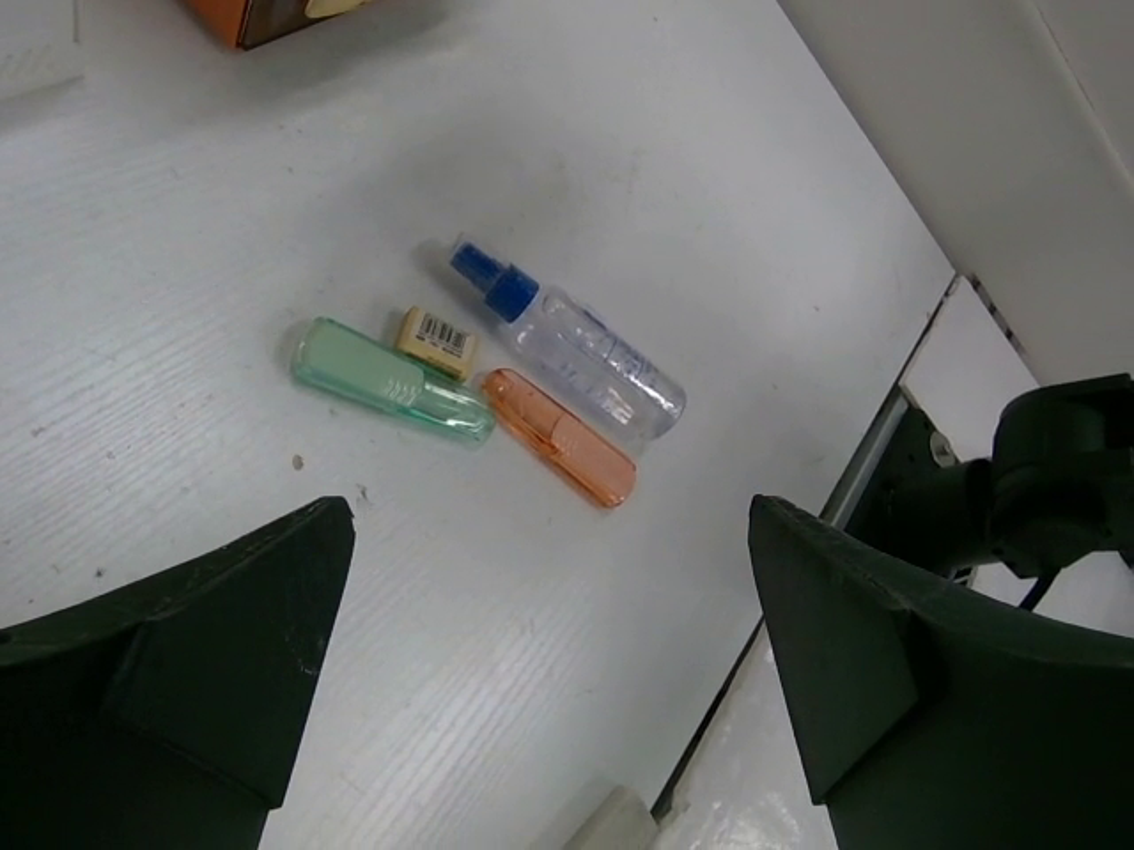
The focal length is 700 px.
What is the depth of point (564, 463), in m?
0.32
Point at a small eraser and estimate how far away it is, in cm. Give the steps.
Position in the image: (431, 340)
Opposite edges: (402, 326), (474, 361)
Apparent size = sqrt((474 - 402)^2 + (361 - 326)^2) = 80 px
True size ≈ 3.3 cm
Depth = focal length * true size / apparent size = 700 * 3.3 / 80 = 28.9 cm
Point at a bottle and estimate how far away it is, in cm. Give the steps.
Position in the image: (605, 376)
Opposite edges: (455, 250), (667, 430)
Apparent size = sqrt((667 - 455)^2 + (430 - 250)^2) = 278 px
True size ≈ 13.0 cm
Depth = focal length * true size / apparent size = 700 * 13.0 / 278 = 32.7 cm
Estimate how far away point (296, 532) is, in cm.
12.0
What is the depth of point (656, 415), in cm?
33.7
